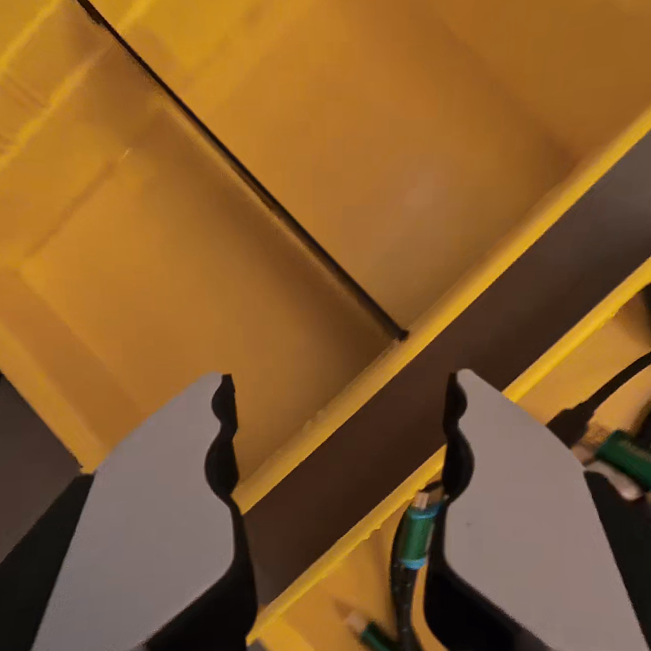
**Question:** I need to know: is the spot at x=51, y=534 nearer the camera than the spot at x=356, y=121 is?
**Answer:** yes

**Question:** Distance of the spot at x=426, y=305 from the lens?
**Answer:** Looks like 25.8cm.

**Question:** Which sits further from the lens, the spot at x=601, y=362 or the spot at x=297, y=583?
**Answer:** That's the spot at x=601, y=362.

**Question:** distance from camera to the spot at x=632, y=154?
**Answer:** Roughly 25.2cm.

